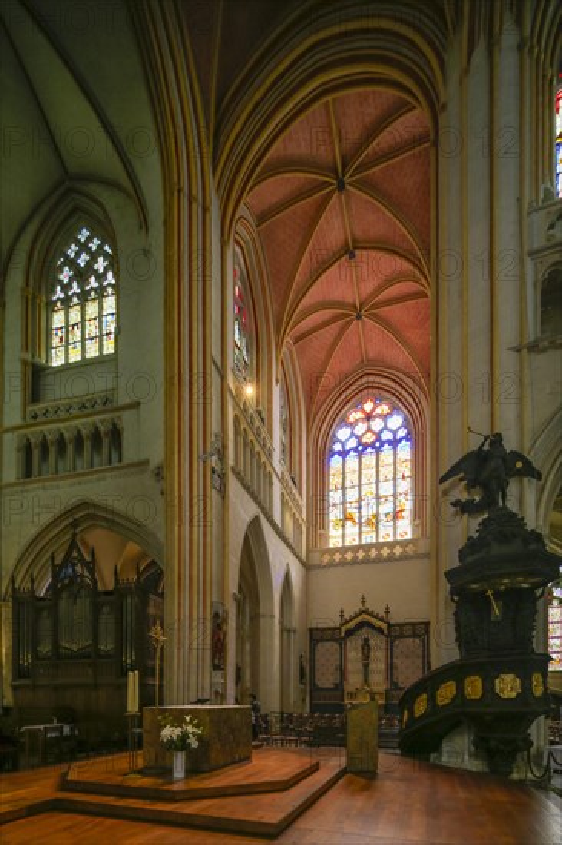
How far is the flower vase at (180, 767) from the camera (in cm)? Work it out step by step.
Edge pixels: (179, 750), (179, 781)
True size ≈ 35.8 cm
Apparent size = 781 − 750 = 31 px
Focal length ≈ 800 px
Depth = focal length × true size ÷ apparent size = 800 × 35.8 ÷ 31 = 923.9 cm
